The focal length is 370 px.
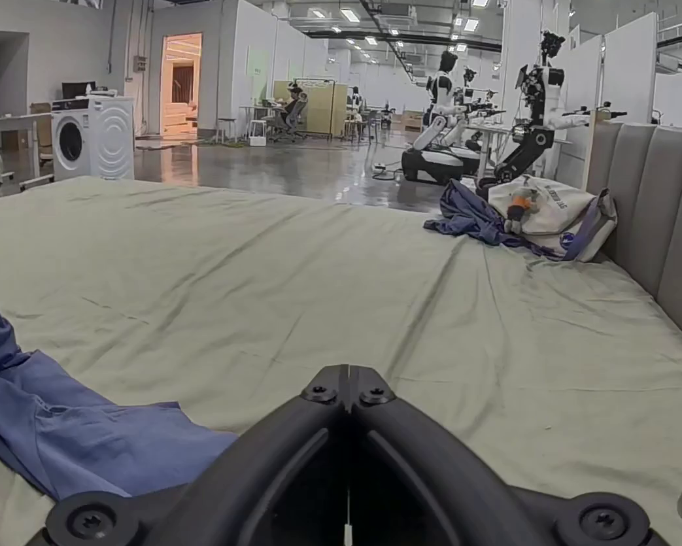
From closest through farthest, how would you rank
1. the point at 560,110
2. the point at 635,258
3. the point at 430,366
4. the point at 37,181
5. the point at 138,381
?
the point at 138,381, the point at 430,366, the point at 635,258, the point at 560,110, the point at 37,181

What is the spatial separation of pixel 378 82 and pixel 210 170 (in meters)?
4.433

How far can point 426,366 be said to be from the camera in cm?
44.4

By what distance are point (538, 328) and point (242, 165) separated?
4650 millimetres

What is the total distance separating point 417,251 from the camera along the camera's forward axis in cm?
80.3

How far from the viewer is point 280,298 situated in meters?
0.578

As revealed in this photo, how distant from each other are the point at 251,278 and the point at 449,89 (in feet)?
12.828

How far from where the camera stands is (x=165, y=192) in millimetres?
1134

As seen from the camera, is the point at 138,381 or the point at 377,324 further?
the point at 377,324

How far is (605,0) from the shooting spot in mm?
4683

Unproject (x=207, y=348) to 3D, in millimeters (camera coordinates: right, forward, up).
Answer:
(-167, 447, -98)

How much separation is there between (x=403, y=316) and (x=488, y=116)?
170.28 inches

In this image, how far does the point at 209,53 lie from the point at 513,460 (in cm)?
796.5

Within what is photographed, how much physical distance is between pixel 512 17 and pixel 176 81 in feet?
21.976

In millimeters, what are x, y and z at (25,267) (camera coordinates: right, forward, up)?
(-610, 554, -15)

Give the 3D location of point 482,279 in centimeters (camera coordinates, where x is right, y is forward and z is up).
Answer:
(26.8, 67.4, -1.7)

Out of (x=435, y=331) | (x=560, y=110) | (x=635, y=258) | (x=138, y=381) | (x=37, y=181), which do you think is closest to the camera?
(x=138, y=381)

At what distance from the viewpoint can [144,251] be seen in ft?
2.272

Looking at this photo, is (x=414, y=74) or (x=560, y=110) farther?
(x=414, y=74)

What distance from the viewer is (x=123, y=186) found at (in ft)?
3.875

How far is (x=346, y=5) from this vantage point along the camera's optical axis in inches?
254.71

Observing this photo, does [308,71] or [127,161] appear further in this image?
[308,71]

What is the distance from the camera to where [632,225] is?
2.203 ft
